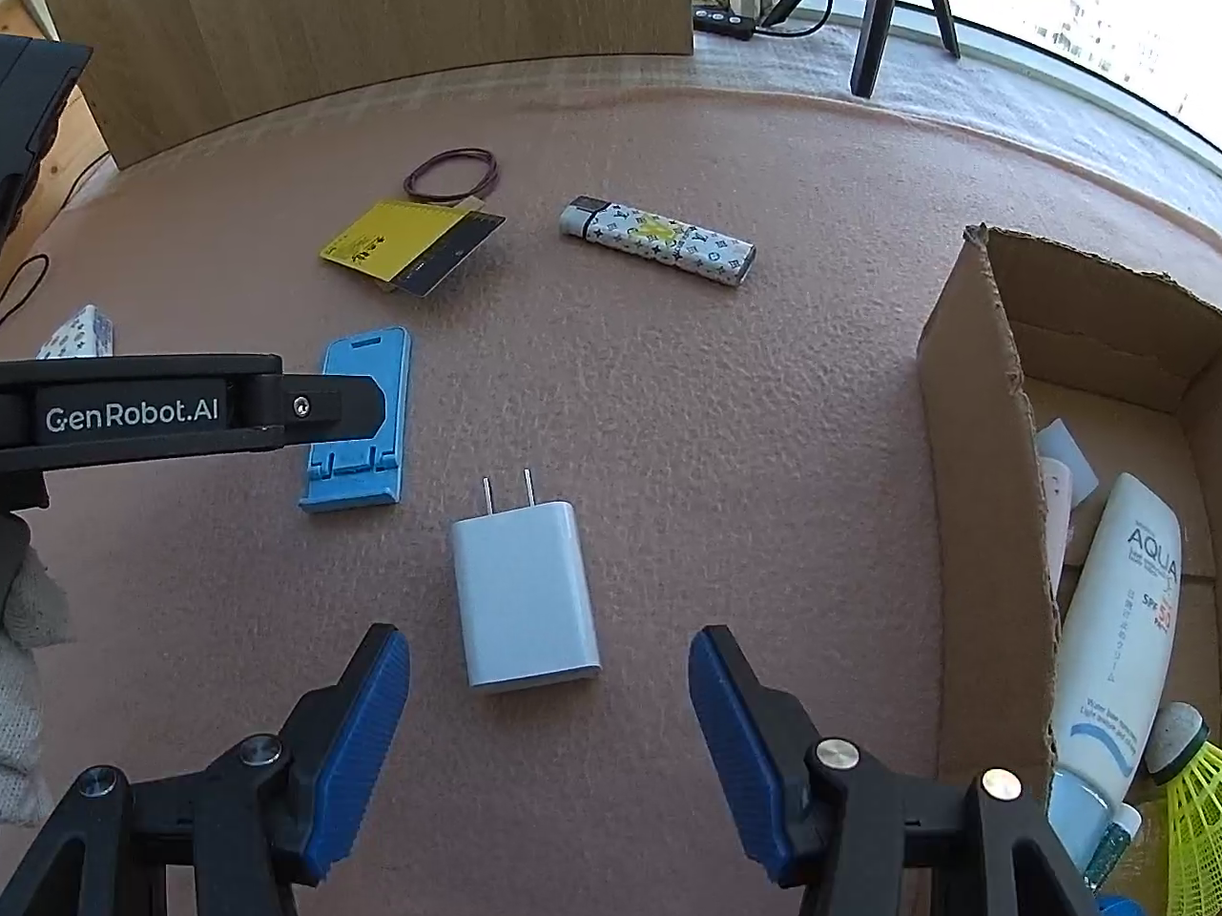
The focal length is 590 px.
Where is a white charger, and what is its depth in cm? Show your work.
Location: (525, 599)
Edge pixels: (509, 509), (536, 685)
Size in the image = √((536 − 509)² + (685 − 509)²) = 178 px
Real size ≈ 4.8 cm
Depth = focal length × real size ÷ size in the image = 590 × 4.8 ÷ 178 = 15.9 cm
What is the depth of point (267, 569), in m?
0.191
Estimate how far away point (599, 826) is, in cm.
14.1
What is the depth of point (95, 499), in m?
0.222
